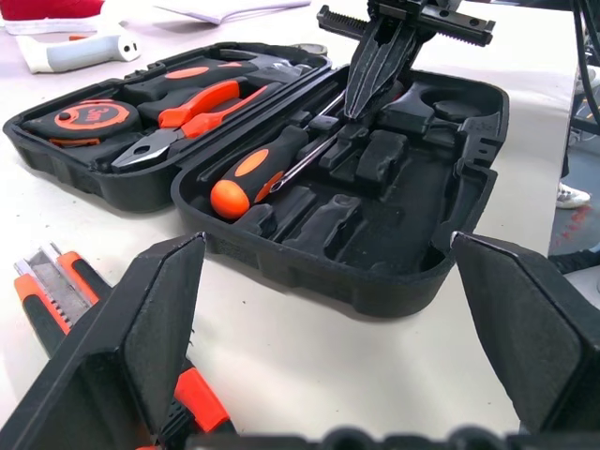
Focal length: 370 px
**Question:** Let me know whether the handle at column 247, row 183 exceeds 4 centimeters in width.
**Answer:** Nope.

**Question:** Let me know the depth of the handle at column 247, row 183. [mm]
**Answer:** 192 millimeters or so.

